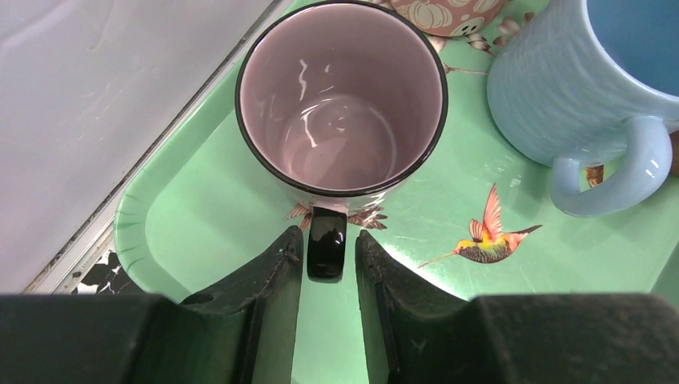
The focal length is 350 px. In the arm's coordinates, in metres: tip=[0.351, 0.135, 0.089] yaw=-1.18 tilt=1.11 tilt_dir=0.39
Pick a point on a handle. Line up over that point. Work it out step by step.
Handle: at (323, 251)
Going straight down, the gripper lands at: (327, 236)
Gap right in the image ≈ -0.002 m
Gap up in the image ≈ -0.007 m
Image right, in the arm's axes = (cos(yaw), sin(yaw)) = (cos(-1.18), sin(-1.18)) = (0.381, -0.925)
Image up, in the arm's axes = (-sin(yaw), cos(yaw)) = (0.925, 0.381)
Move = gap right · image right + gap up · image up = -0.002 · (0.381, -0.925) + (-0.007) · (0.925, 0.381) = (-0.007, -0.001) m
New position = tip + move = (0.351, 0.135) + (-0.007, -0.001) = (0.344, 0.134) m
Distance to move = √((-0.007)² + (-0.001)²) = 0.007 m
Lined up before moving (within 0.02 m)? 0.007 < 0.02, so yes
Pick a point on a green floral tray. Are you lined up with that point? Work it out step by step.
Green floral tray: at (206, 210)
Going straight down, the gripper lands at: (327, 236)
Gap right in the image ≈ -0.078 m
Gap up in the image ≈ 0.025 m
Image right, in the arm's axes = (cos(yaw), sin(yaw)) = (cos(-1.18), sin(-1.18)) = (0.381, -0.925)
Image up, in the arm's axes = (-sin(yaw), cos(yaw)) = (0.925, 0.381)
Move = gap right · image right + gap up · image up = -0.078 · (0.381, -0.925) + 0.025 · (0.925, 0.381) = (-0.007, 0.082) m
New position = tip + move = (0.351, 0.135) + (-0.007, 0.082) = (0.344, 0.217) m
Distance to move = √((-0.007)² + 0.082²) = 0.082 m
Lined up (within 0.02 m)? 0.082 ≥ 0.02, so no
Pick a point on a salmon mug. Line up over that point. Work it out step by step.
Salmon mug: at (343, 88)
Going straight down, the gripper lands at: (327, 236)
Gap right in the image ≈ 0.006 m
Gap up in the image ≈ 0.071 m
Image right, in the arm's axes = (cos(yaw), sin(yaw)) = (cos(-1.18), sin(-1.18)) = (0.381, -0.925)
Image up, in the arm's axes = (-sin(yaw), cos(yaw)) = (0.925, 0.381)
Move = gap right · image right + gap up · image up = 0.006 · (0.381, -0.925) + 0.071 · (0.925, 0.381) = (0.068, 0.022) m
New position = tip + move = (0.351, 0.135) + (0.068, 0.022) = (0.419, 0.157) m
Distance to move = √(0.068² + 0.022²) = 0.071 m
Lined up before moving (within 0.02 m)? 0.071 ≥ 0.02, so no
